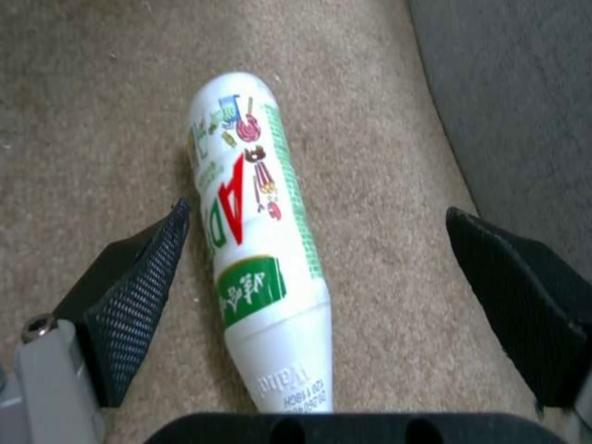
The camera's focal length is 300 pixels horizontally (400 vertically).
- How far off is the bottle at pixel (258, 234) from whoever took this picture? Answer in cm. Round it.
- 14 centimetres
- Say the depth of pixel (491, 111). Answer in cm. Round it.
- 32 centimetres
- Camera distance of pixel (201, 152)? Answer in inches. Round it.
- 6 inches
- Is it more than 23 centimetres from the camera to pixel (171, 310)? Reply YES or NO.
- NO
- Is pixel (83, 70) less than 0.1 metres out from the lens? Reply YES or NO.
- NO
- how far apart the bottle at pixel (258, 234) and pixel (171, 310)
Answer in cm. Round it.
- 6 centimetres
